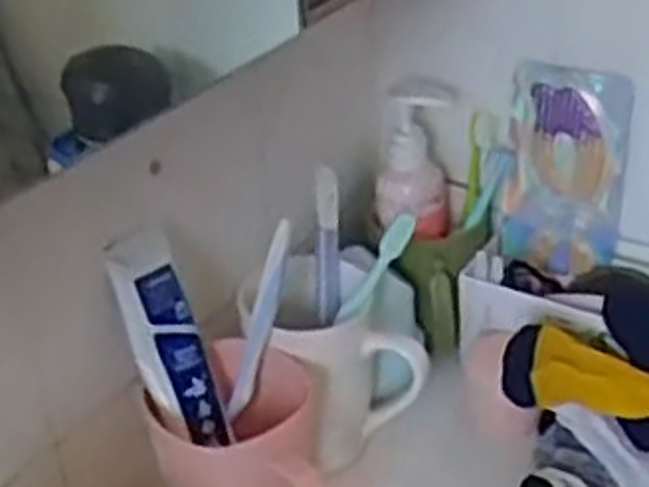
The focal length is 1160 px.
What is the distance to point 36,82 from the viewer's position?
103.7 cm

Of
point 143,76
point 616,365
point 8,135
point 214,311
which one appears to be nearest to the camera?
point 616,365

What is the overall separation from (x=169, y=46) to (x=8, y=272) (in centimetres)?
40.7

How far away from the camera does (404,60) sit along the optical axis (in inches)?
32.73

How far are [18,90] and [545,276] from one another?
53.3 centimetres

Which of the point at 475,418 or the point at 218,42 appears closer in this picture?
the point at 475,418

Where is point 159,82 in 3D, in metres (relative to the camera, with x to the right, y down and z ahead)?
(-0.125, -0.123, 0.903)

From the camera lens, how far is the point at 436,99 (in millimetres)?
762

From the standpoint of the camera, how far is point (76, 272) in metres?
0.593

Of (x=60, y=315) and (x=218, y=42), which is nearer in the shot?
(x=60, y=315)

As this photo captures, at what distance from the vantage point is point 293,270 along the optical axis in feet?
2.318

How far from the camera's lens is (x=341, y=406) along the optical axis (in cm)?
69.2

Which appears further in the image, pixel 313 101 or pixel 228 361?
pixel 313 101

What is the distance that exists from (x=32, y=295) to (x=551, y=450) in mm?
309

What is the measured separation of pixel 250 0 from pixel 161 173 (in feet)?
0.841

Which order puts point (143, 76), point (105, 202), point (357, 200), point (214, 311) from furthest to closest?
1. point (143, 76)
2. point (357, 200)
3. point (214, 311)
4. point (105, 202)

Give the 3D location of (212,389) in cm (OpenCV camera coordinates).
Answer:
(-6.1, 8.0, 64.2)

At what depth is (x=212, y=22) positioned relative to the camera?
0.883 m

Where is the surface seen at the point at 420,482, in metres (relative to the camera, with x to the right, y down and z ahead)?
(0.061, 0.152, 0.731)

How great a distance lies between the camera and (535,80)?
2.437 feet

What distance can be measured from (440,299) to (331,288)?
0.319ft

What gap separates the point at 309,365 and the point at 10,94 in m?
0.526

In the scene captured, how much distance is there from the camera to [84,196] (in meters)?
0.567
